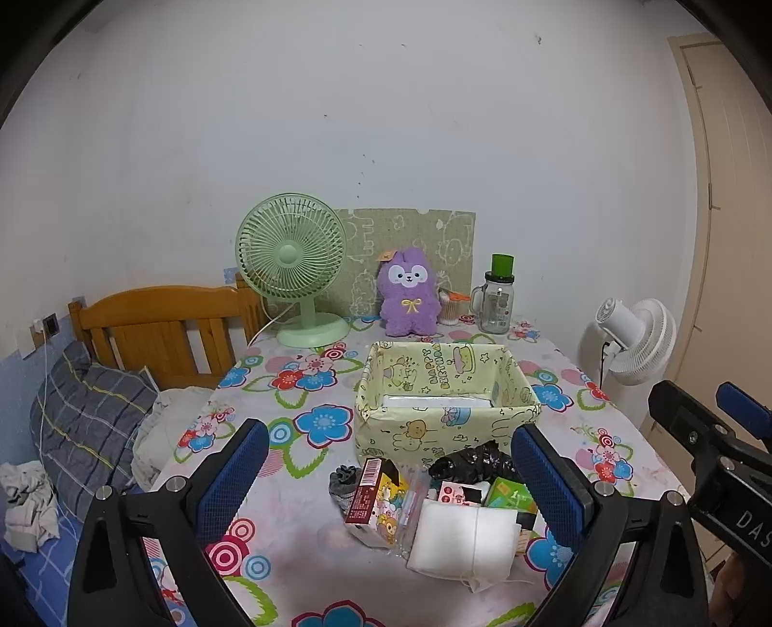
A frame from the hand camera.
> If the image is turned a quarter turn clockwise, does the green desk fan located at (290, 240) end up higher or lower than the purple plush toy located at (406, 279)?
higher
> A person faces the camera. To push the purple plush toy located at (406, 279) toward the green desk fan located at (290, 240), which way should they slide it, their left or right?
right
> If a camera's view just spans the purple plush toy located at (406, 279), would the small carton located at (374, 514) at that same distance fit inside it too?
yes
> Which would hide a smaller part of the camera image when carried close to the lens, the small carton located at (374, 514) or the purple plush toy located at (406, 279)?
the small carton
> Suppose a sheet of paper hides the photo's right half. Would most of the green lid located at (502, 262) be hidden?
yes
